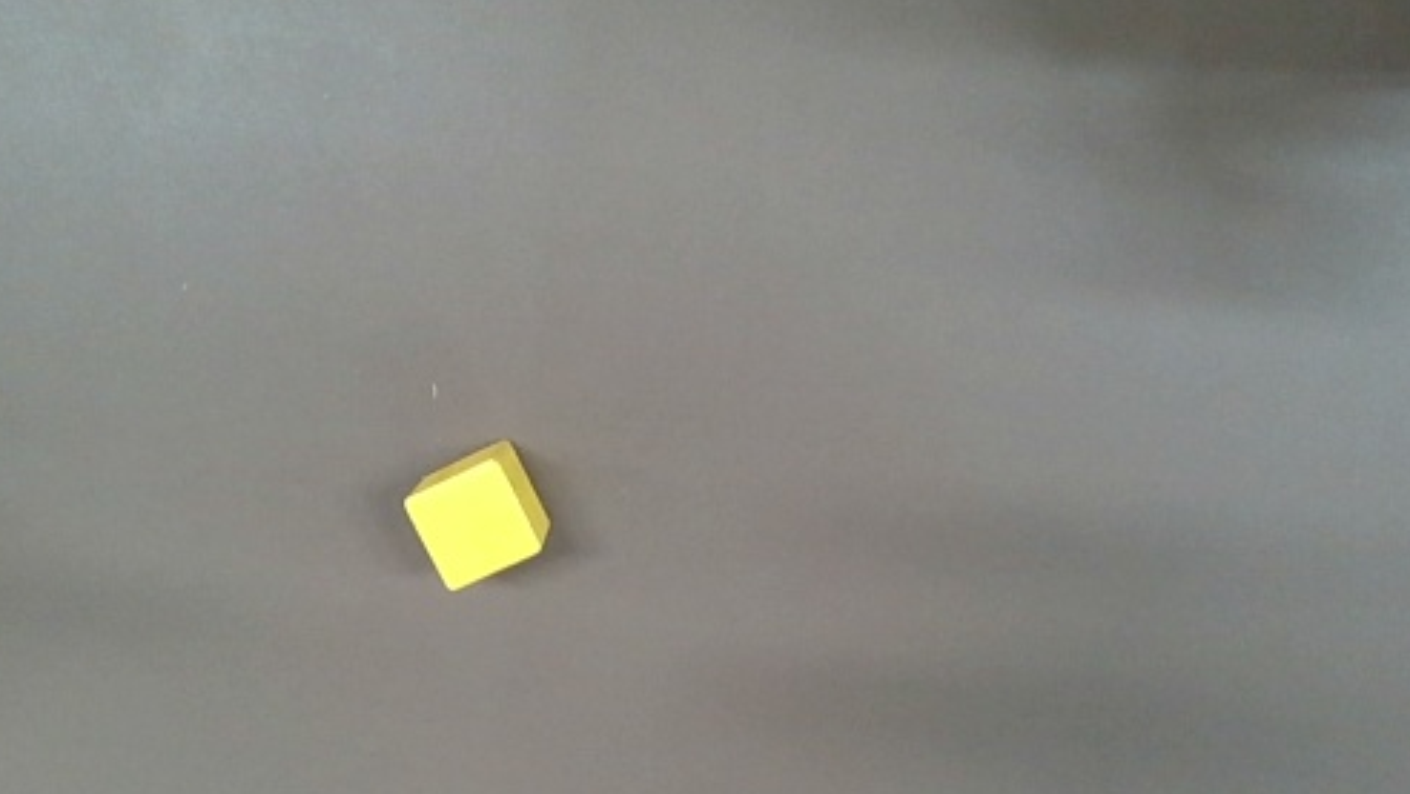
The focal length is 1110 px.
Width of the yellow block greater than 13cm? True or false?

false

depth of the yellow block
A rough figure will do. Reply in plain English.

In camera coordinates, the yellow block has a depth of 51cm.

